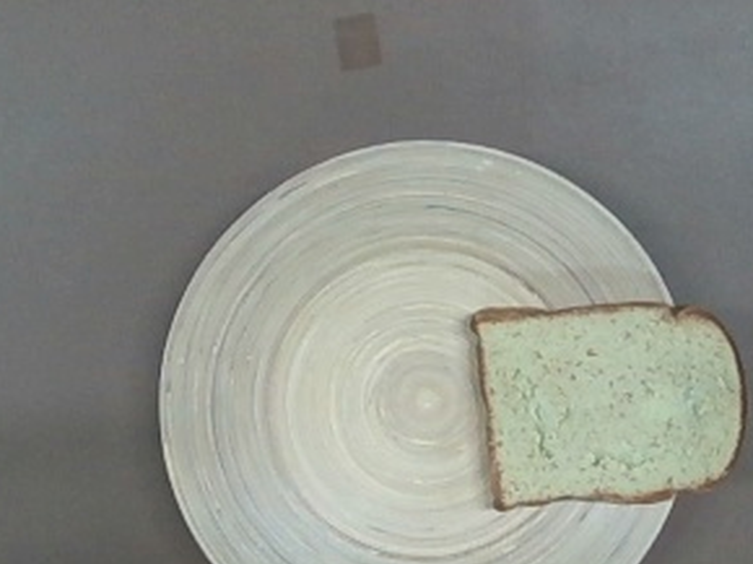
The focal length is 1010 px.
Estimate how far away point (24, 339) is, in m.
0.61
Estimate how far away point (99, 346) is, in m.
0.61
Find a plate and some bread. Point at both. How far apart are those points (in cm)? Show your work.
Plate: at (320, 391), depth ~ 59.5 cm
Bread: at (616, 404), depth ~ 55.0 cm
Difference across the image ~ 16.5 cm
Depth difference = 59.5 - 55.0 = 4.5 cm
Distance = sqrt(difference across the image**2 + depth difference**2) = sqrt(16.5**2 + 4.5**2) = 17.1 cm
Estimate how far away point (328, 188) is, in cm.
55.7
